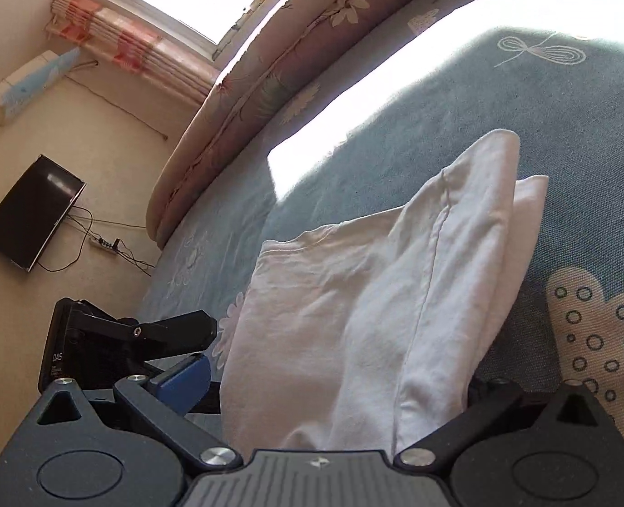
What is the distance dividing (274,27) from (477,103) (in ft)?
2.486

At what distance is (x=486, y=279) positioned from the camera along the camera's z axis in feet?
0.367

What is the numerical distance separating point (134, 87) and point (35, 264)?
1.684m

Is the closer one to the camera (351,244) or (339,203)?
(351,244)

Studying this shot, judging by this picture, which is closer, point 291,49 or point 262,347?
point 262,347

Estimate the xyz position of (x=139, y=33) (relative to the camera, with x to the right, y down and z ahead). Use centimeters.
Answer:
(-131.5, -171.2, 193.1)

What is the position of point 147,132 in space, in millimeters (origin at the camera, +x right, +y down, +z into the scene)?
(-1334, -1005, 2402)

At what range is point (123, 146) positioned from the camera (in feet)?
7.218

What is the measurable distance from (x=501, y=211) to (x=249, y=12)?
2.643m

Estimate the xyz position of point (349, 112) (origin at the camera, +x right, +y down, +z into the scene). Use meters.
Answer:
(0.058, -0.224, 0.502)

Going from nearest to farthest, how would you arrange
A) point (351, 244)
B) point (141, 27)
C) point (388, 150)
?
point (351, 244) → point (388, 150) → point (141, 27)

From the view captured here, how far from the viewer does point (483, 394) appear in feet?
0.272

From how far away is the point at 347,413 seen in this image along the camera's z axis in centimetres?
15.5

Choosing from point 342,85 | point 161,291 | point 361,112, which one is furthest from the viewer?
point 161,291

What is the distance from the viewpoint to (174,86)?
92.51 inches

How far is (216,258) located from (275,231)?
21.7 centimetres

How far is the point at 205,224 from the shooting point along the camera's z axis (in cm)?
92.1

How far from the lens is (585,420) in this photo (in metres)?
0.056

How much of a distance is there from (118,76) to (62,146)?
0.841m

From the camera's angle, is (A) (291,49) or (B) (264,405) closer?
(B) (264,405)

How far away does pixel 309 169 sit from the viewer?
0.510m

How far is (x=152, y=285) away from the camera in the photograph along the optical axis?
122.4 centimetres

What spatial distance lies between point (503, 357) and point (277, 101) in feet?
3.134
